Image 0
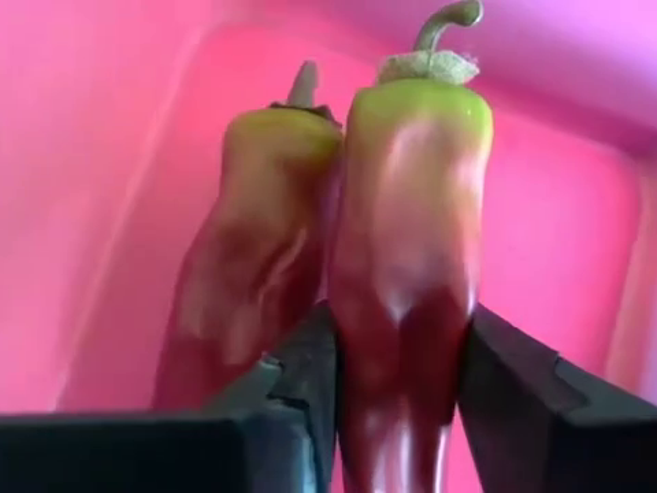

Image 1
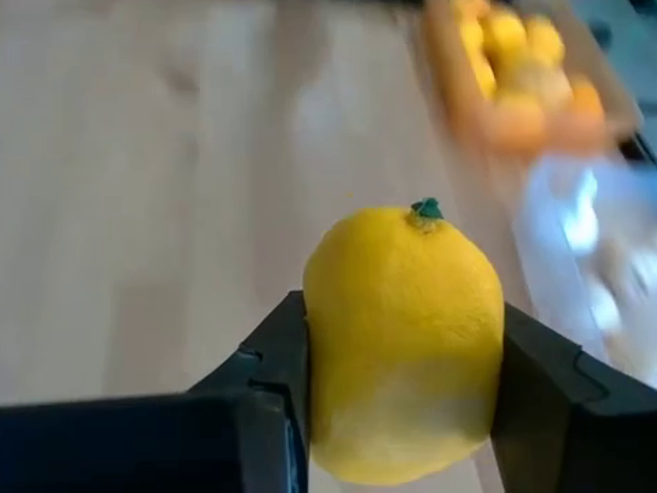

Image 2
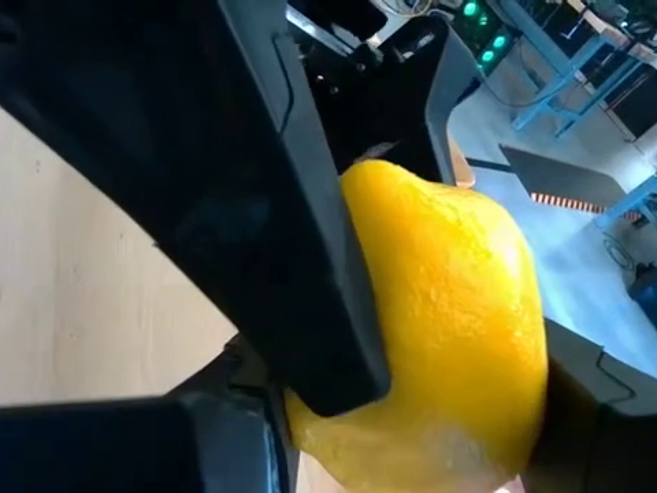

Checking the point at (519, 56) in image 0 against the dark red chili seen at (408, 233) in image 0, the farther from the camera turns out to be the point at (519, 56) in image 0.
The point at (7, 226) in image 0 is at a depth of 13.9 centimeters.
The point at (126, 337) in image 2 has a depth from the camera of 29.0 centimeters.
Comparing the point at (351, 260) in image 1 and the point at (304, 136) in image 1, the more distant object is the point at (304, 136) in image 1.
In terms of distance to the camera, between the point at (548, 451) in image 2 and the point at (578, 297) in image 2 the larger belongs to the point at (578, 297) in image 2.
